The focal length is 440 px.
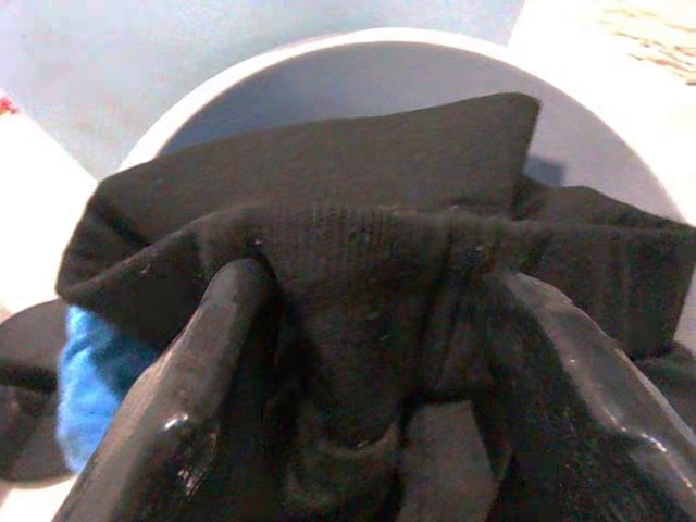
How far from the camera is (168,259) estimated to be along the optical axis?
107 mm

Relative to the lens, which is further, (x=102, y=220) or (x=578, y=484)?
(x=102, y=220)

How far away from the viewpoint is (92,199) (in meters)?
0.134

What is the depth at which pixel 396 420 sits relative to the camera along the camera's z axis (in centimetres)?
11.0

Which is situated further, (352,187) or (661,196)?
(661,196)

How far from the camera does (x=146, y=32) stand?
0.816 feet

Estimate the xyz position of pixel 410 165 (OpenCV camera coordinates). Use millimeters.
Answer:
(20, -33, 151)

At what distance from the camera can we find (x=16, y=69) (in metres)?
0.242

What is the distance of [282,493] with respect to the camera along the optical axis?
10.0 cm

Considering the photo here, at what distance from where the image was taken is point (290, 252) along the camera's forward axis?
0.090 metres

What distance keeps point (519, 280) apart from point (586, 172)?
0.218m

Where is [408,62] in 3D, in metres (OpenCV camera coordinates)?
(0.037, -0.128, 0.282)

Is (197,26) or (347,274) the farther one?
(197,26)

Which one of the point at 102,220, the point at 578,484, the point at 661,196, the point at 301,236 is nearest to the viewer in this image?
the point at 578,484

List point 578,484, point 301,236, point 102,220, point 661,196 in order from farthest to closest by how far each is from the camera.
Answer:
point 661,196 → point 102,220 → point 301,236 → point 578,484

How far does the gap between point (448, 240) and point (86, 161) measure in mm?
299

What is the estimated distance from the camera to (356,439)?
104mm

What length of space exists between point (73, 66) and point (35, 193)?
78.3 centimetres

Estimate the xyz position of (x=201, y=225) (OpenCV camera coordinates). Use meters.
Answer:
(-0.035, -0.008, 0.102)

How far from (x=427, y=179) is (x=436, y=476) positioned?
0.090 metres

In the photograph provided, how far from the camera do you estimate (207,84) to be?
257mm

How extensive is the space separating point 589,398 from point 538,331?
0.048ft

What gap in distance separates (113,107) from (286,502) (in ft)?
0.887
